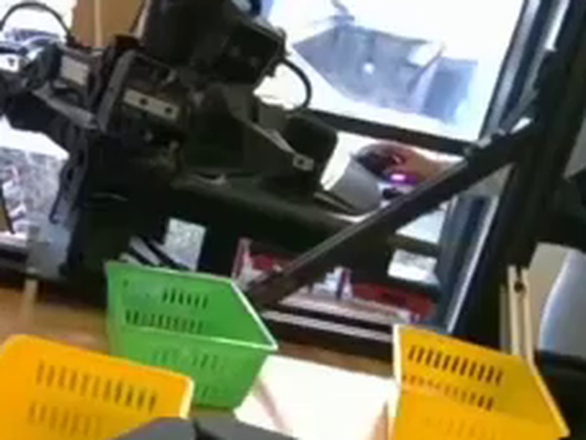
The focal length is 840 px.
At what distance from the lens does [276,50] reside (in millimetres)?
653

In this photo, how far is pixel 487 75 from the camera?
3912 millimetres

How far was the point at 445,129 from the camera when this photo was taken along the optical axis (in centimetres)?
392.1

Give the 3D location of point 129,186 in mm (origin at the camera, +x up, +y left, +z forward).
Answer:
(31, 149, 751)

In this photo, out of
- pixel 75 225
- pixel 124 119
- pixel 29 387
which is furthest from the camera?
pixel 75 225

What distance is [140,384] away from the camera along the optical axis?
504mm

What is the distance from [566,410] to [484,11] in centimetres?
314.2

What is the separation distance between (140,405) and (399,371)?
27.0 cm

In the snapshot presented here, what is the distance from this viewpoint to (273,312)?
847mm

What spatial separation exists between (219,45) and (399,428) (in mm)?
307

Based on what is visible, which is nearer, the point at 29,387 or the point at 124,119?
the point at 29,387

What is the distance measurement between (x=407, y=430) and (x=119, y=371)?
0.23 metres

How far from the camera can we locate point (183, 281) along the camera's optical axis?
74.0 centimetres

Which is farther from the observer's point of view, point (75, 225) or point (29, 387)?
point (75, 225)

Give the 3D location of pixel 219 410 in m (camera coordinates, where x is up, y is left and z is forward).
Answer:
(-0.142, 0.055, 0.615)

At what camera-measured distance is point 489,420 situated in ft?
2.01

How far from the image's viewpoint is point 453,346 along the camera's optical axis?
773 millimetres

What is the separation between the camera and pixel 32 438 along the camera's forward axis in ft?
1.57

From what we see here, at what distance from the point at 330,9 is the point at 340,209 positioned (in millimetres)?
2539

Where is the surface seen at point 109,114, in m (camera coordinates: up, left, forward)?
(0.073, 0.127, 0.570)

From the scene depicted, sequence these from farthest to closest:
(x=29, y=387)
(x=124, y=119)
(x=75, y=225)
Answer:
(x=75, y=225)
(x=124, y=119)
(x=29, y=387)

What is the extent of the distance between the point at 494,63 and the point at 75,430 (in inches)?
142.84
